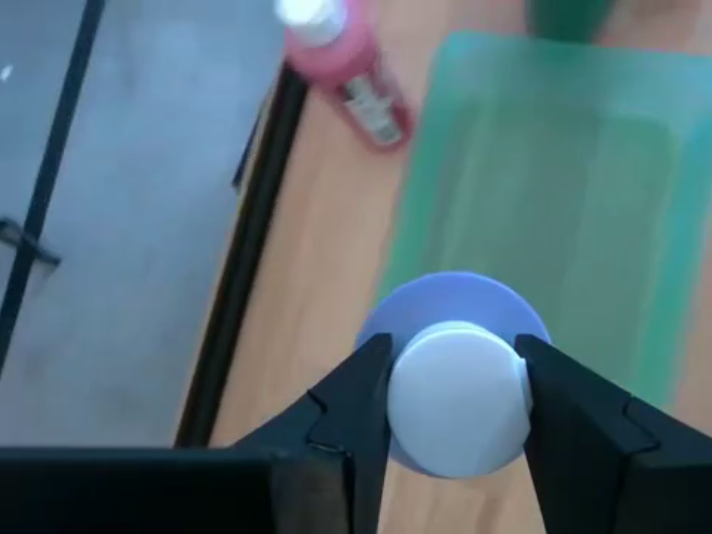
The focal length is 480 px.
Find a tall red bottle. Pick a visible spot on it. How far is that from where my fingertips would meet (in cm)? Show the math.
Where the fingertips would meet: pixel (451, 356), depth ≈ 11.0 cm
Tall red bottle: pixel (334, 54), depth ≈ 25.8 cm
Forward = object depth − fingertip depth = 25.8 − 11.0 = 14.8 cm
Right of the fingertips ≈ -4.9 cm
Down from the fingertips ≈ -13.7 cm
Total distance = √(forward² + right² + down²) = √(14.8² + (-4.9)² + (-13.7)²) = 20.8 cm
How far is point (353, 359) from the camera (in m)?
0.090
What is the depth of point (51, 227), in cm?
147.9
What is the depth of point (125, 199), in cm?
142.8
